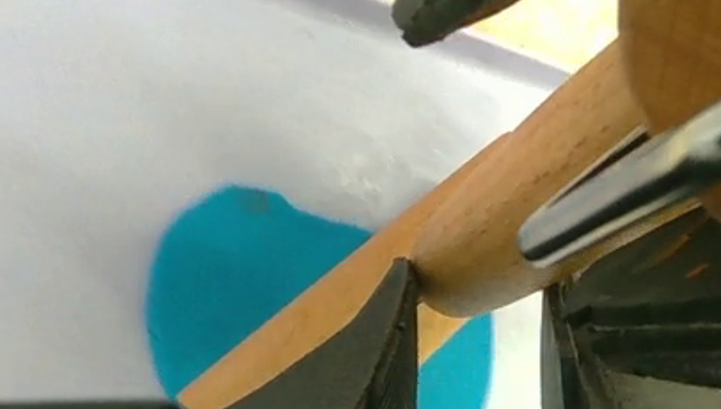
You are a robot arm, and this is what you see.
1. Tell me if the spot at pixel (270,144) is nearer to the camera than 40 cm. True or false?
true
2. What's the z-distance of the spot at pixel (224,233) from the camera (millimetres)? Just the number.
220
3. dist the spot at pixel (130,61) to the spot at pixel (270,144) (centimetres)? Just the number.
4
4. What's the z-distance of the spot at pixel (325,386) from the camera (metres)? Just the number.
0.09
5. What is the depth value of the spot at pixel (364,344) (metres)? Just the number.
0.10
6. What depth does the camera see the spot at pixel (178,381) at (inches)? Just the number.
8
